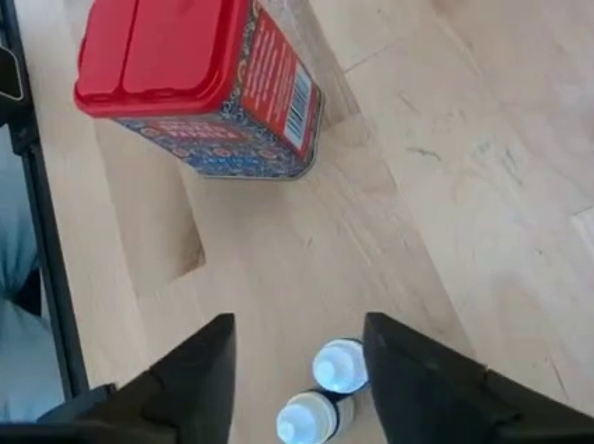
The bottle at (x=316, y=413) sideways from the fingers: how far? Report lengths in cm. Answer in JSON. Use signs: + is right.
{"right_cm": 1.1}
How far ahead of the fingertips, along the gripper's axis, is the bottle at (x=316, y=413)? Report lengths in cm. Answer in JSON.
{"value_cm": 3.0}
For the bottle at (x=316, y=413), give the up-or-down offset from the gripper's boresight in the wrist image. Report lengths in cm. Answer in JSON. Use signs: + is down.
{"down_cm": 4.9}
